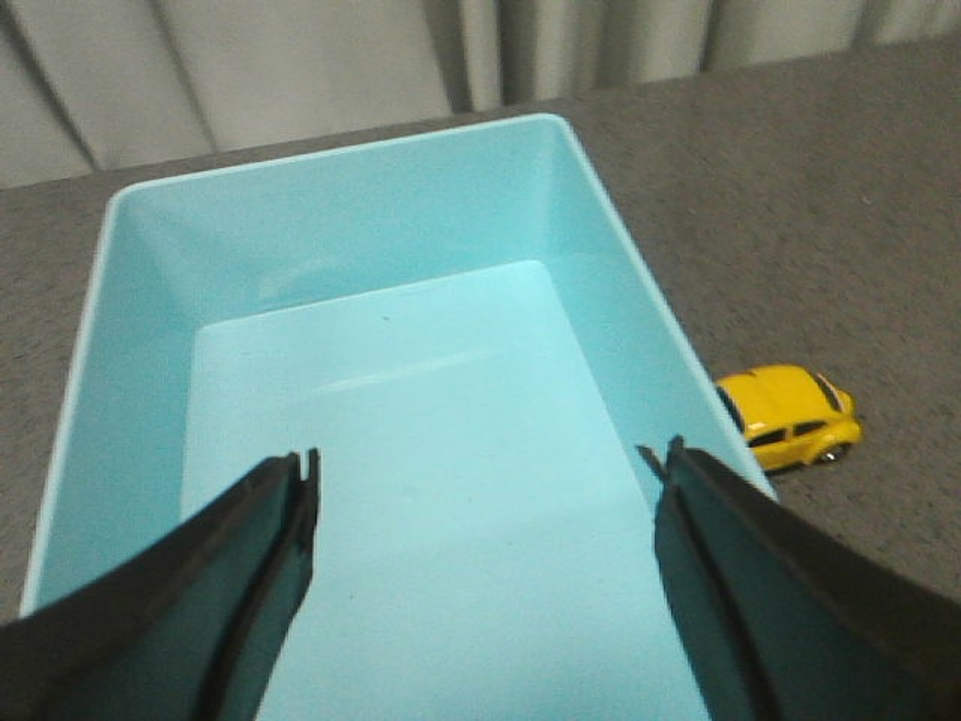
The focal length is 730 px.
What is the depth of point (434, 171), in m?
0.406
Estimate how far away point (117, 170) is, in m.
0.570
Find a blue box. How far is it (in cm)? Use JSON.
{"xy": [436, 308], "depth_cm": 44.5}
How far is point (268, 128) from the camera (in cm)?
57.9
